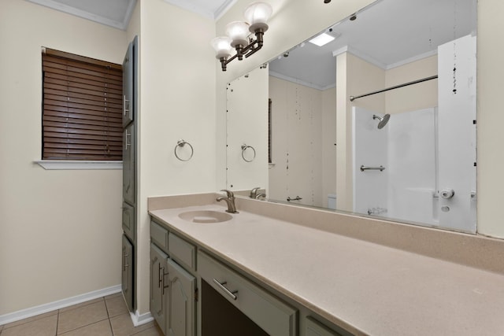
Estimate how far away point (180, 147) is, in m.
1.987
